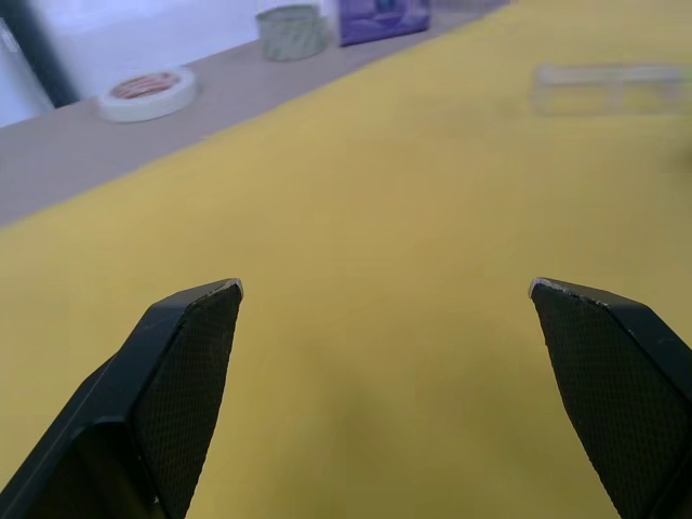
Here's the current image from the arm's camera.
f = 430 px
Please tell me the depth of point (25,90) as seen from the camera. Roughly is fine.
Approx. 0.81 m
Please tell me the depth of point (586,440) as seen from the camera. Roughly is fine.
Approx. 0.08 m
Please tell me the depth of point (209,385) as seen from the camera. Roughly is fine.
Approx. 0.08 m
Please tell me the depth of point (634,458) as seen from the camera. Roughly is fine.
Approx. 0.07 m
